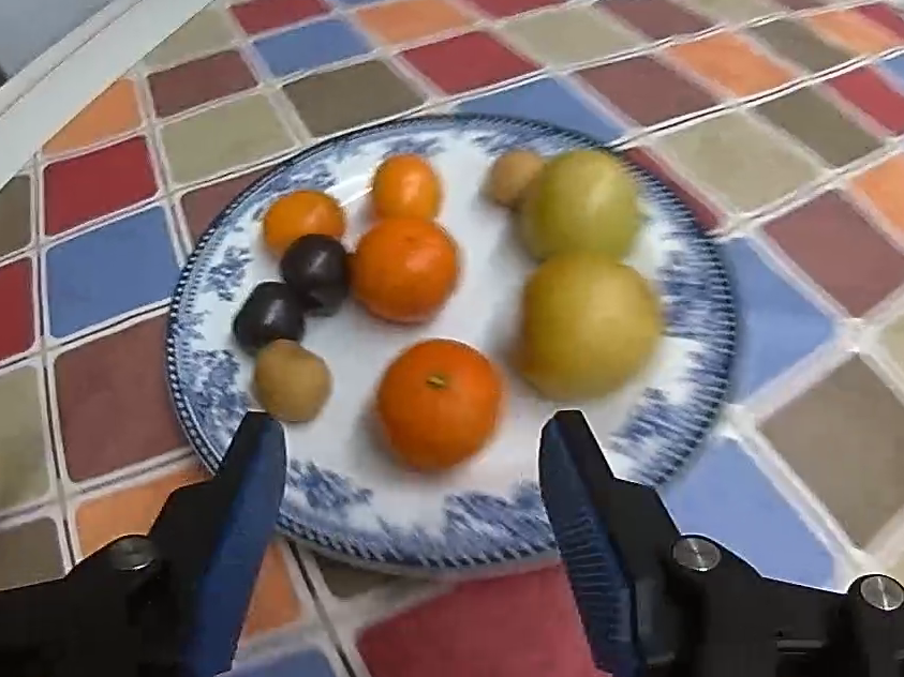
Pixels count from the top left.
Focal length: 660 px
To drag the small brown fruit near [293, 378] away from the centre of the photo, which way should it be pulled, left or right?

left

If someone blew on the dark plums from the side facing the middle of the photo, which way would it drift in the image, right or left?

left

If someone said the small brown fruit near [293, 378] is to the right of the oranges in this photo, would they be right?

no

Would tapping the dark plums from the right move it closer to the middle of the image?

no

